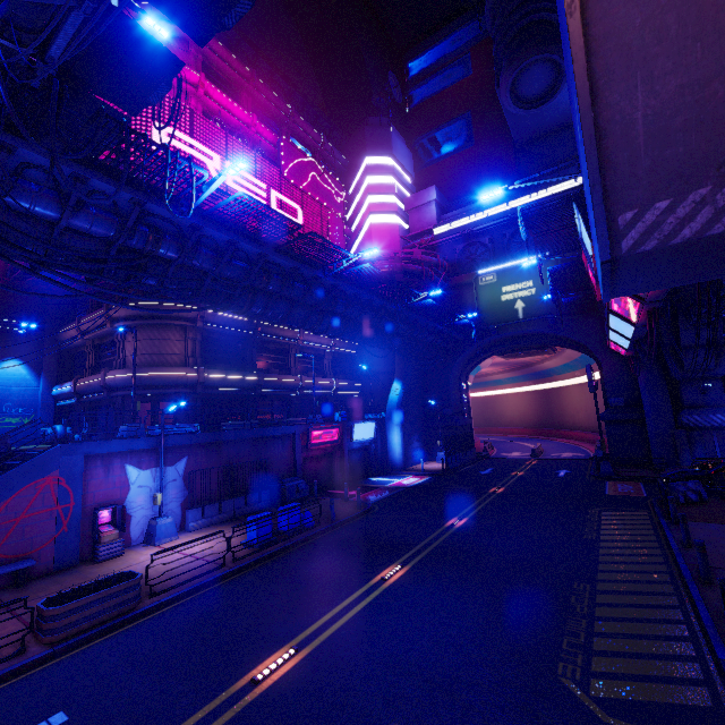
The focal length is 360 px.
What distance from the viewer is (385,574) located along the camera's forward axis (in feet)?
39.2

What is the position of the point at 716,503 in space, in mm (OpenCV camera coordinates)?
(16449, 6553, 16844)

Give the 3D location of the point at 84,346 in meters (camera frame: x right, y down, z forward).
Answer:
(-22.32, -1.32, 29.09)

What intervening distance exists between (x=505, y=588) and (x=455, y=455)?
22.7m

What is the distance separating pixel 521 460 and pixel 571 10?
36001 mm

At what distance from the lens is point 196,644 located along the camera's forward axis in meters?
8.80

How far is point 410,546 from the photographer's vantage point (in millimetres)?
14336

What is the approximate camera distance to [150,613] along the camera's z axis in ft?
33.9

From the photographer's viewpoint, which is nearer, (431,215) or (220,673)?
(220,673)

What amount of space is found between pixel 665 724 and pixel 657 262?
7.67 metres

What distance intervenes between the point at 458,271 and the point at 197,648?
38.5 metres

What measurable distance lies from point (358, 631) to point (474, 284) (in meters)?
32.6

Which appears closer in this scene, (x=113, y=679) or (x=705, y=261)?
(x=705, y=261)

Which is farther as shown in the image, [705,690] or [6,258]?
[6,258]

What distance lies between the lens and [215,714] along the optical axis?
6.63 meters

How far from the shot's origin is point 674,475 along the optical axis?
65.2 ft

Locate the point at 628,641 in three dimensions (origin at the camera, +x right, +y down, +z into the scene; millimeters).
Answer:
(5802, 6099, 7918)

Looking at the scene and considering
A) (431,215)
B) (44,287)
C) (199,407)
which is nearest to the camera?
(199,407)

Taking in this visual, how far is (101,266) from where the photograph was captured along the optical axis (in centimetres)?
1168

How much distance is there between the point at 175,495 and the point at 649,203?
20.3 metres

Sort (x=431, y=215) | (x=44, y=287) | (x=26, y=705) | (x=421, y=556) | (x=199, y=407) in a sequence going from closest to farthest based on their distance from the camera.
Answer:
(x=26, y=705), (x=421, y=556), (x=199, y=407), (x=44, y=287), (x=431, y=215)

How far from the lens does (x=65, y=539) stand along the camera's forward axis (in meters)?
13.9

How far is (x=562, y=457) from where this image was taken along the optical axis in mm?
35750
